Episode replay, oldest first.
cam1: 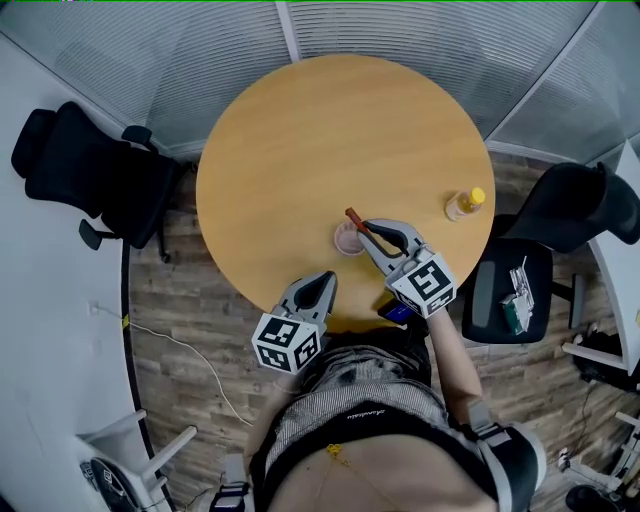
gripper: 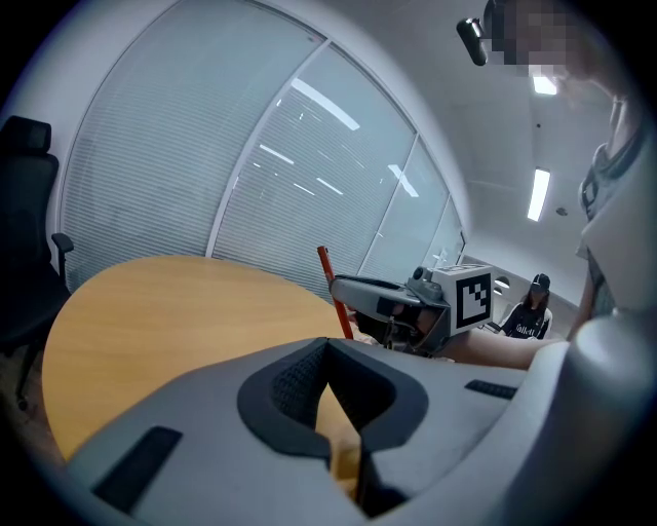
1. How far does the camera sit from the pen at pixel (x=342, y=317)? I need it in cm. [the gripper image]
18.9
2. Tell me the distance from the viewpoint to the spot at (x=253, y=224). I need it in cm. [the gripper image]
80.9
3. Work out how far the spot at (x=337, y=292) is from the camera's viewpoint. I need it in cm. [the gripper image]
18.4
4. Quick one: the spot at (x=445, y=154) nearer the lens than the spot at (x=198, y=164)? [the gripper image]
No
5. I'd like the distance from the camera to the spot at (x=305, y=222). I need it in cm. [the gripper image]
96.0
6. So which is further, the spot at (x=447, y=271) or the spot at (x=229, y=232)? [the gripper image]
spot at (x=229, y=232)
